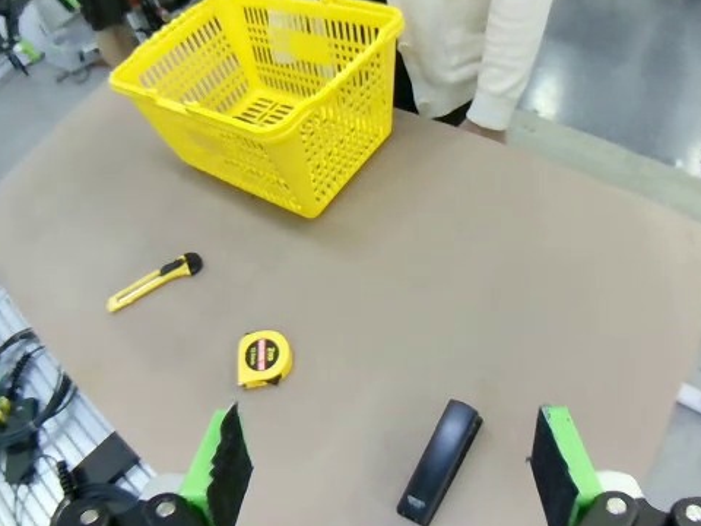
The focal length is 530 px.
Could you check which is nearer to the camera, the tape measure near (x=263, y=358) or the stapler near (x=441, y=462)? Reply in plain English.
The nearer one is the stapler.

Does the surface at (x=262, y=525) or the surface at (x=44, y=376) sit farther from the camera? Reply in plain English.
It's the surface at (x=44, y=376).

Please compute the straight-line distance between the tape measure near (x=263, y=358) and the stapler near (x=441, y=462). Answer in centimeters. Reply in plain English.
22.3 cm or so.

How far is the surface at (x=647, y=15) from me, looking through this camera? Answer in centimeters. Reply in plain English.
It's about 231.9 cm away.

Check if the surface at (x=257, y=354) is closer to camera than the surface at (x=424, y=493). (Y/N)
N

